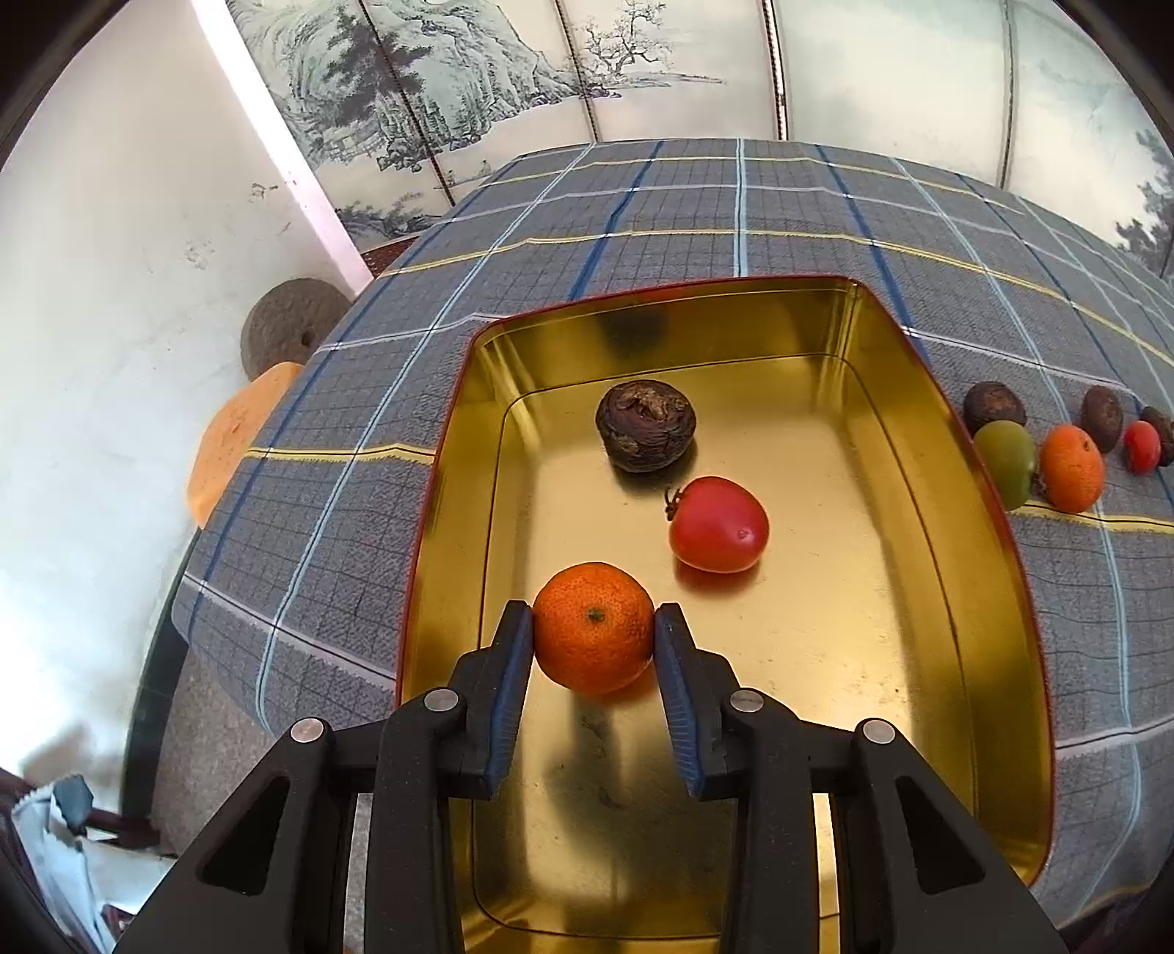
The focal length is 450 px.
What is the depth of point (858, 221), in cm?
26.6
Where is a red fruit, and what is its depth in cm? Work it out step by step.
Position in the image: (720, 523)
Edge pixels: (717, 475), (717, 574)
Apparent span = 574 - 475 = 99 px
Physical span ≈ 3.2 cm
Distance = focal length × physical span / apparent span = 450 × 3.2 / 99 = 14.5 cm
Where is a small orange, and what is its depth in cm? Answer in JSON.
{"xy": [593, 638], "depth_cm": 11.0}
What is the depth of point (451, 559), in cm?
14.7
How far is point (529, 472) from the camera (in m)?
0.198
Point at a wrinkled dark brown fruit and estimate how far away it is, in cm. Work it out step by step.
Position in the image: (646, 424)
Edge pixels: (603, 441), (692, 407)
Apparent span = √((692 - 603)² + (441 - 407)²) = 95 px
Physical span ≈ 3.8 cm
Distance = focal length × physical span / apparent span = 450 × 3.8 / 95 = 18.0 cm
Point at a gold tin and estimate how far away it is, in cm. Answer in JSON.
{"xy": [843, 630], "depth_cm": 13.2}
